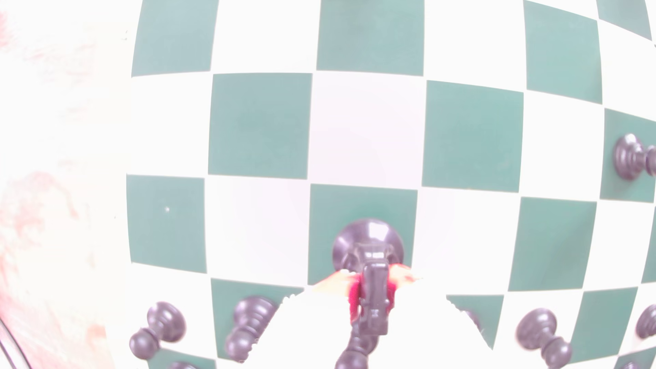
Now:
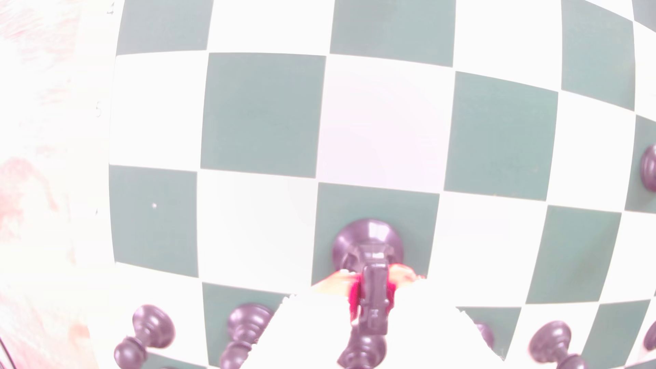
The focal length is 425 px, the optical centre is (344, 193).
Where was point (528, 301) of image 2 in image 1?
[510, 289]
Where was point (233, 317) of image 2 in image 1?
[238, 308]
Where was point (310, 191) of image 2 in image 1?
[304, 192]
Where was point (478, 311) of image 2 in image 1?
[463, 298]
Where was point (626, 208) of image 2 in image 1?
[601, 197]
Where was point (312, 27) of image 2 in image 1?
[300, 49]
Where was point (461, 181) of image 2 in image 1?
[437, 177]
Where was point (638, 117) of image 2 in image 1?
[606, 110]
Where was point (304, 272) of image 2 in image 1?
[302, 267]
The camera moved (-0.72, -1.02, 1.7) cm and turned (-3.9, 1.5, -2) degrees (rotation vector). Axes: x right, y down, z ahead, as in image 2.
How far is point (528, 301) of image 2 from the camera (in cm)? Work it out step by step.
Same point in image 1: (510, 289)
Lens distortion: too large to triangulate
Depth by eye ≈ 13.3 cm
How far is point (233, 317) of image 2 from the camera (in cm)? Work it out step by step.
Same point in image 1: (238, 308)
Lens distortion: too large to triangulate
Depth by eye ≈ 13.0 cm
